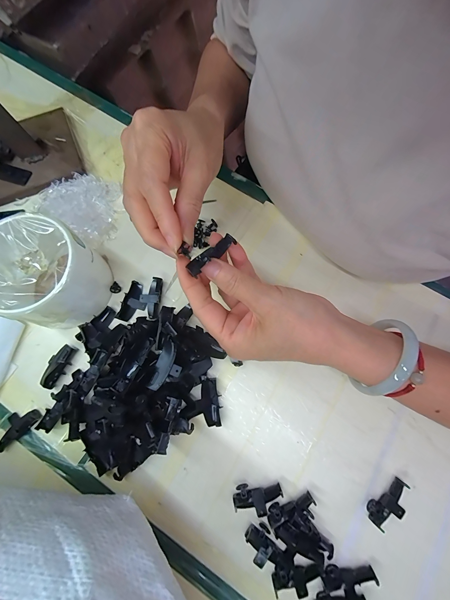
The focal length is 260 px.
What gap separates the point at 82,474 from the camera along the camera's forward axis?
0.230 m

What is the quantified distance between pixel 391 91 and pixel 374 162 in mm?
37

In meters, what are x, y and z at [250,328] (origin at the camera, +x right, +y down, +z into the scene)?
(0.018, 0.020, 0.181)

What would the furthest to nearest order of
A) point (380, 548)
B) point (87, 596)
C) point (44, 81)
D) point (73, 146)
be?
point (44, 81) → point (73, 146) → point (380, 548) → point (87, 596)

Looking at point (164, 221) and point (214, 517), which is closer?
point (164, 221)

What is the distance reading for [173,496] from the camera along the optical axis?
0.729ft

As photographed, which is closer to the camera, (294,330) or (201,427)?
(294,330)

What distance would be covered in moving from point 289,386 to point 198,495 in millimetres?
123

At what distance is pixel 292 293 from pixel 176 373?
11.6 cm

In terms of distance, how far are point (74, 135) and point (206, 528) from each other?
0.439 meters

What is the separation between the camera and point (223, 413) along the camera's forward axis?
239 millimetres

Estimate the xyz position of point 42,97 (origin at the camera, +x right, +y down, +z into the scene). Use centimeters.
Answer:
(-23.9, -26.5, 33.6)

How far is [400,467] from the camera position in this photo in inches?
8.90

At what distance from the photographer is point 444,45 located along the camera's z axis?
121 millimetres

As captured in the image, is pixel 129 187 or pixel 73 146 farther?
pixel 73 146

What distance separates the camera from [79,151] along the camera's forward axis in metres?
0.309

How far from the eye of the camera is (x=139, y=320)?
0.243 meters

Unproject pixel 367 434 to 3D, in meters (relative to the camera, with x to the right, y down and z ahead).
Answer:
(0.128, 0.120, 0.230)

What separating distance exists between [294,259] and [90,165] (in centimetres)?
26.6

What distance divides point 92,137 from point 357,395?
41.6 cm

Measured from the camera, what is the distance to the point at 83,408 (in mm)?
224

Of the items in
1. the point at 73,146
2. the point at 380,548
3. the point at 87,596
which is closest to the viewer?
the point at 87,596

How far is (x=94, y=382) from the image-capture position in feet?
0.749
